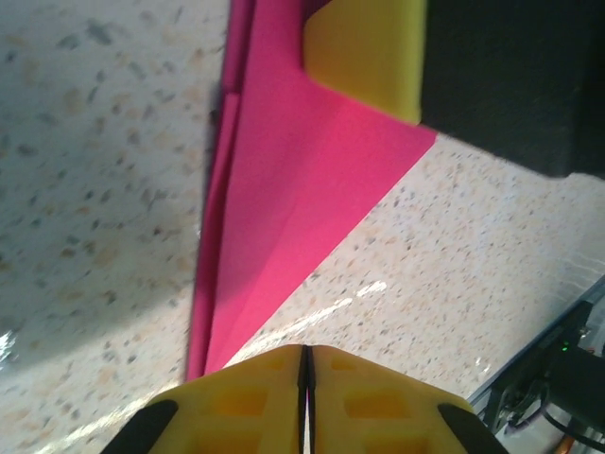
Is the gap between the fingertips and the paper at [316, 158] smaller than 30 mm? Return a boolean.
False
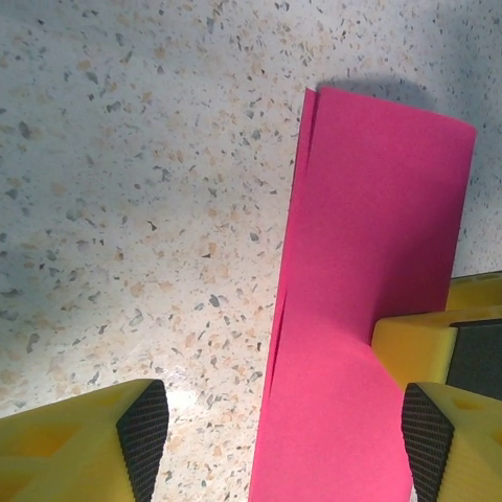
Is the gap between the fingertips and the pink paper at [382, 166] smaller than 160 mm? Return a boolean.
True
